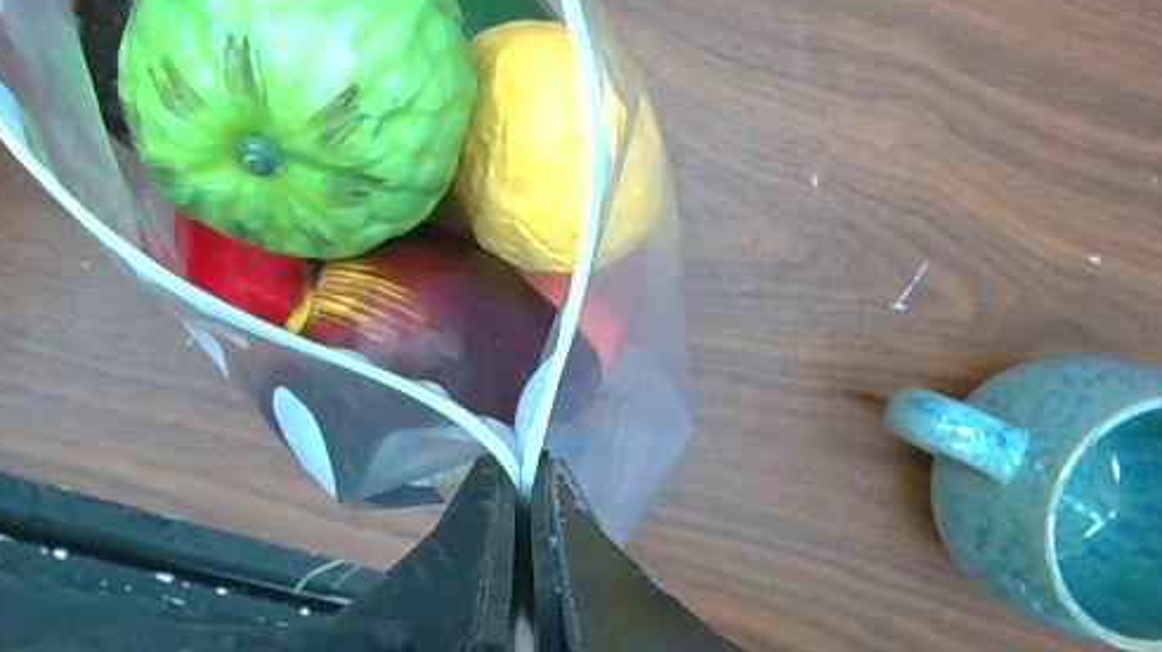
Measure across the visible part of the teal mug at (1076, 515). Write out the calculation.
Real size ≈ 10.0 cm
Edge pixels: (1076, 357), (1076, 636)
Apparent size = 636 − 357 = 279 px
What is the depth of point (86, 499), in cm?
36.7
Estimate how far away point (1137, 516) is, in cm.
37.8
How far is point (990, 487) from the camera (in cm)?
33.3
